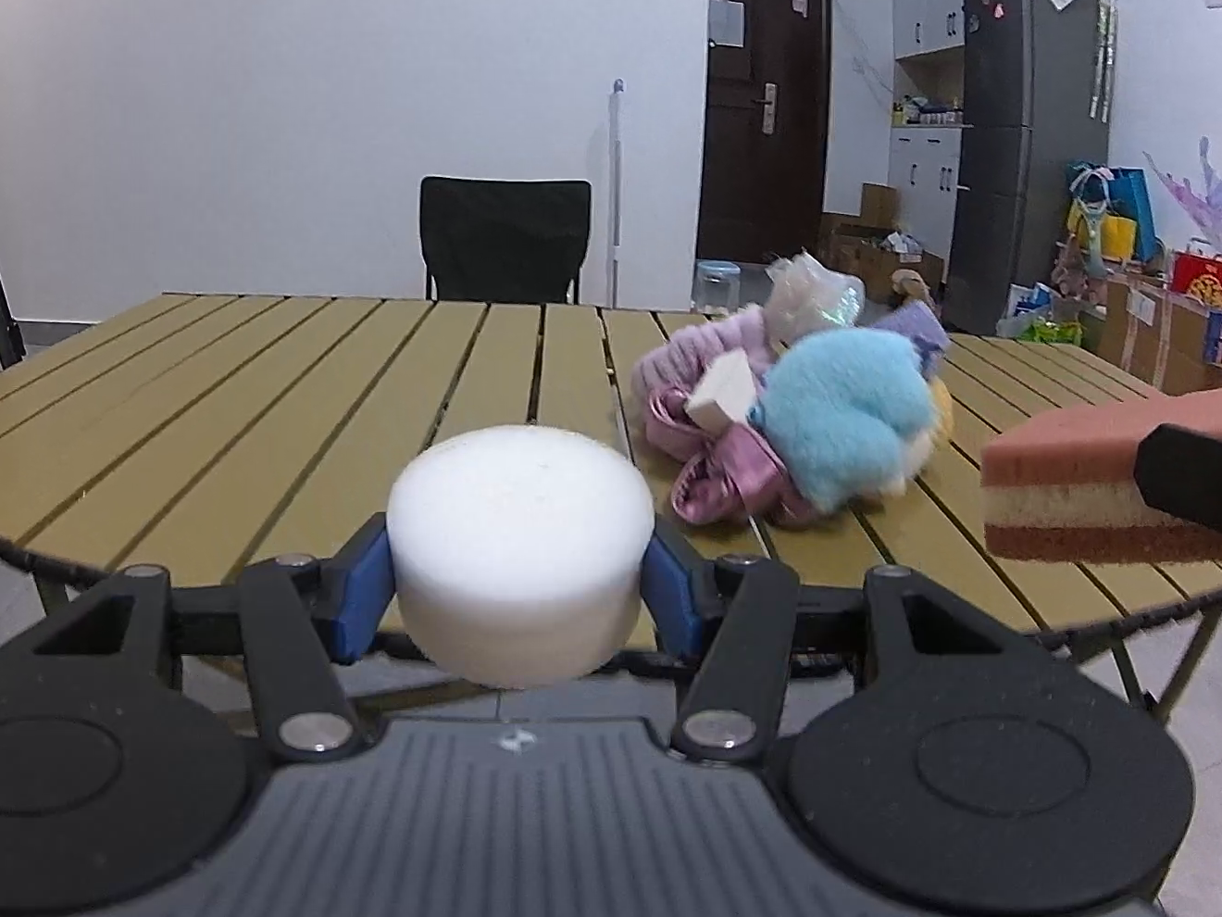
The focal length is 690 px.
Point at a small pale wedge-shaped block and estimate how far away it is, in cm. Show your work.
Pixel: (719, 395)
Edge pixels: (701, 377), (750, 409)
Apparent span = √((750 - 701)² + (409 - 377)²) = 59 px
Real span ≈ 3.0 cm
Distance from the camera = focal length · real span / apparent span = 690 · 3.0 / 59 = 35.1 cm
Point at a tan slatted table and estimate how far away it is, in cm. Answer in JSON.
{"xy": [266, 428], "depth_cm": 42.2}
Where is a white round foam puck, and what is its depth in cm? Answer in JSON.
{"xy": [522, 558], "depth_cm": 12.0}
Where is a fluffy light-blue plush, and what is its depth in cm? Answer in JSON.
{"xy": [840, 428], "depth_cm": 29.5}
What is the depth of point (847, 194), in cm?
400.0
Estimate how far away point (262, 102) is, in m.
1.848
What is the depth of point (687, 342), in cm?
41.5
